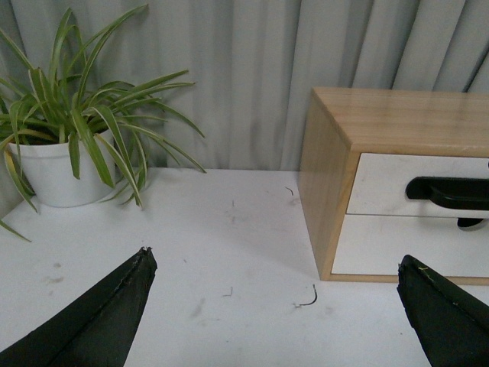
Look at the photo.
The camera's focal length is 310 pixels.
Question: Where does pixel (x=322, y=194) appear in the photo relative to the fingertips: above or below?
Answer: Above

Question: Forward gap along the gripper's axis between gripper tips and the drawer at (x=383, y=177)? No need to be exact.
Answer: 9 in

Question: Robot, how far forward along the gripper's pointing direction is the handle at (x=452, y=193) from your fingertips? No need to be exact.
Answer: 8 in

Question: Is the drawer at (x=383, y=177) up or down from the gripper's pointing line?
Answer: Down

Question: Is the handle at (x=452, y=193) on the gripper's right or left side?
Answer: Right

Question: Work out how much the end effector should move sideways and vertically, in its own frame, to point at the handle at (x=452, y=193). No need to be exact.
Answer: 9 in right; 4 in down

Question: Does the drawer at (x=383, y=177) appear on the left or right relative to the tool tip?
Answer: Right

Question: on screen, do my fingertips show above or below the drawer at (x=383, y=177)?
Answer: Below

